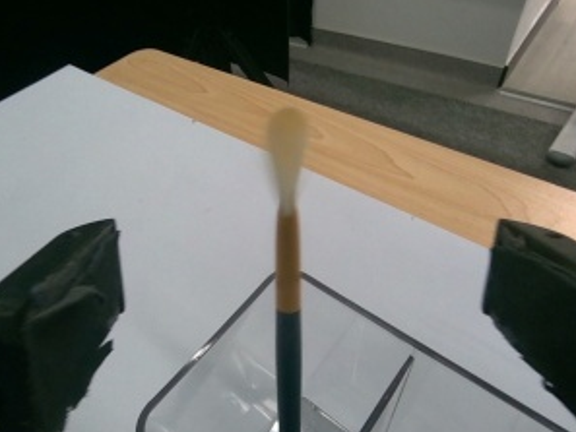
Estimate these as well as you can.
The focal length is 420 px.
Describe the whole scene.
A brush with a pale tip and a two-tone handle stands upright between two dark gripper fingers, above or in a clear divided container. The container is on a white surface with a wood-toned surface beside it. A grey floor and a pale wall are visible in the background.
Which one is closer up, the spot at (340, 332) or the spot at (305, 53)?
The spot at (340, 332).
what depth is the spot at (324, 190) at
29.1 centimetres.
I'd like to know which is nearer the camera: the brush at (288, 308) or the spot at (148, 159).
The brush at (288, 308).
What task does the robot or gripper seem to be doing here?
It seems to be picking up a brush from a clear divided container or placing it there.
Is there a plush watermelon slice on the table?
No, there is no plush watermelon slice in view.
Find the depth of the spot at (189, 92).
43.1 centimetres.
